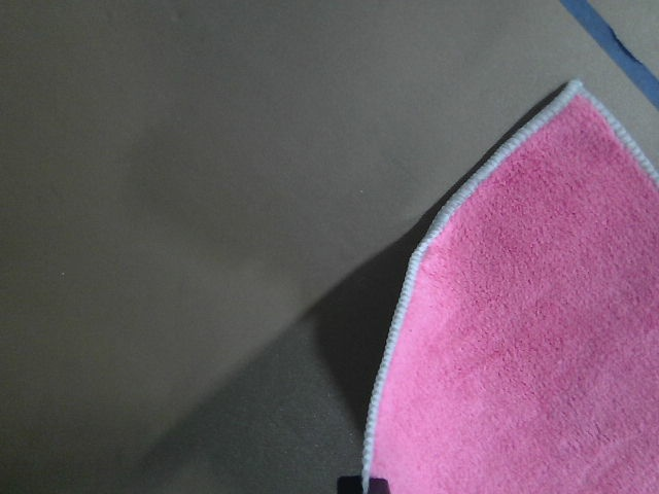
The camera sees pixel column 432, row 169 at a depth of 23.0cm.
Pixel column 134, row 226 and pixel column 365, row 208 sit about 10.7cm from each other.
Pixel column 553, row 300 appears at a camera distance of 23.8cm.
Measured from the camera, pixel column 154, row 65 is 21.3cm away.
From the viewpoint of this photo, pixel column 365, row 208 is 22.8cm away.
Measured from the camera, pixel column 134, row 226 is 21.8cm away.
